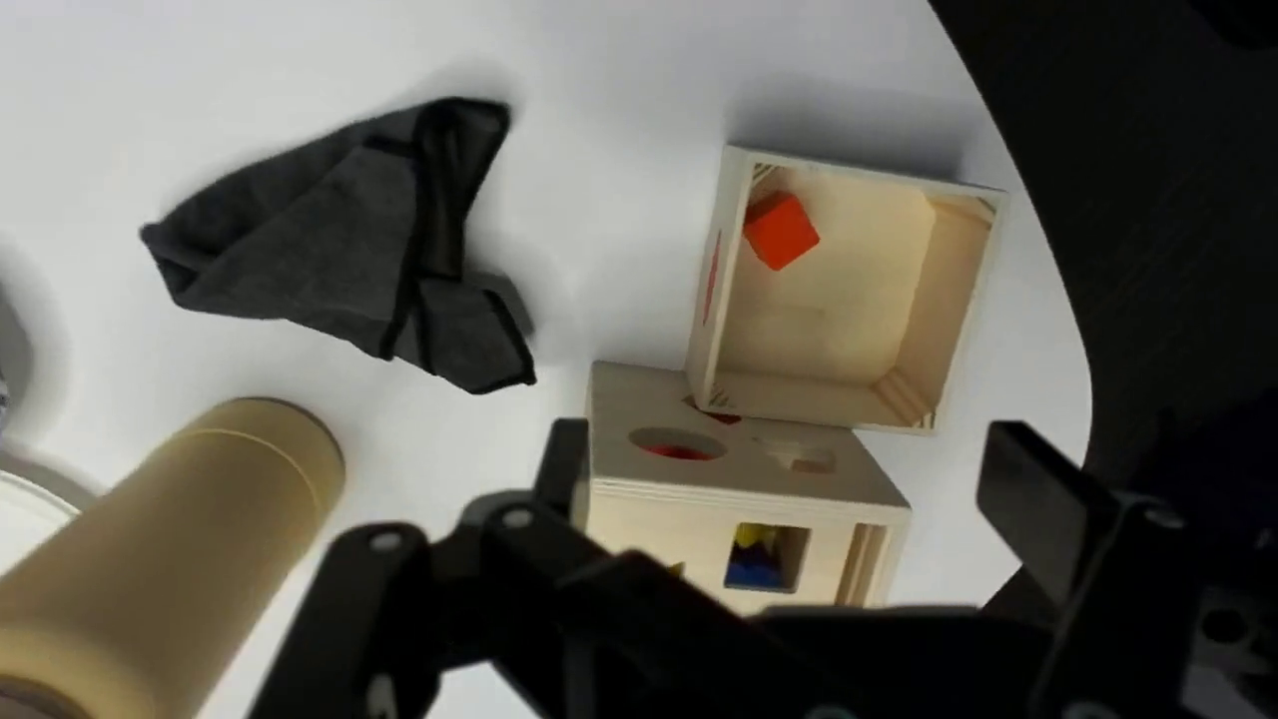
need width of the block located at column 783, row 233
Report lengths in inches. That'd be about 1.3 in.
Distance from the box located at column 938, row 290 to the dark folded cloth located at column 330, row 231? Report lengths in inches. They're about 12.6 in apart.
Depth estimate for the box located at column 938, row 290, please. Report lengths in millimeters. I'd estimate 409 mm.
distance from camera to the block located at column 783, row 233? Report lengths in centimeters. 38.8 cm or so.
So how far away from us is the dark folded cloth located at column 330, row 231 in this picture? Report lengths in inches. It's roughly 13.9 in from the lens.
